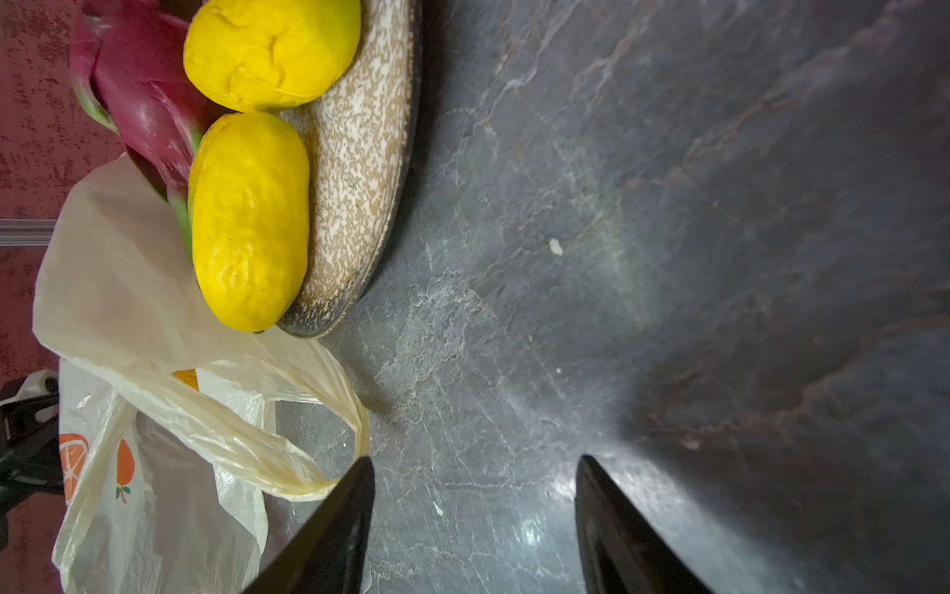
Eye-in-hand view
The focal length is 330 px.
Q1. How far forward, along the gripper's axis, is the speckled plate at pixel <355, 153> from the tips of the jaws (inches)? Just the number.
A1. 4.4

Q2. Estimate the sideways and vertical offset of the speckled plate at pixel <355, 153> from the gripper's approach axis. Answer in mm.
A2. 58 to the left; 71 up

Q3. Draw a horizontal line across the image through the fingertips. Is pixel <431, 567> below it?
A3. yes

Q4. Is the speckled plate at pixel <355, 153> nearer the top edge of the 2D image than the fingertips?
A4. yes

